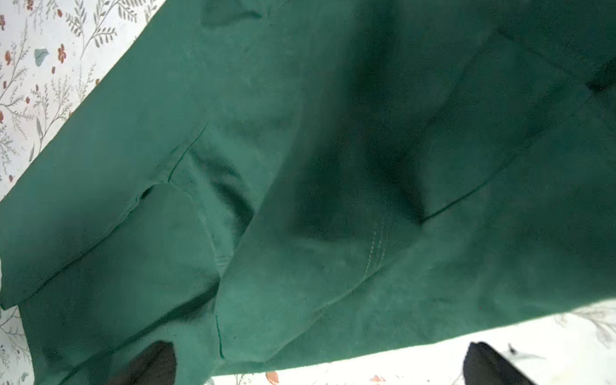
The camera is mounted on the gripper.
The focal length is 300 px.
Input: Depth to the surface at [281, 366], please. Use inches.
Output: I'd say 8 inches.
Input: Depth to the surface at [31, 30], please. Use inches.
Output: I'd say 13 inches.
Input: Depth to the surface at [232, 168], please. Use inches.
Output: I'd say 8 inches.
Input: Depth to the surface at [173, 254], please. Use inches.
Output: I'd say 10 inches.
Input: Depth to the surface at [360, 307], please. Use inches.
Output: I'd say 7 inches.
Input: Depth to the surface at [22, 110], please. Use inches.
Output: I'd say 15 inches.
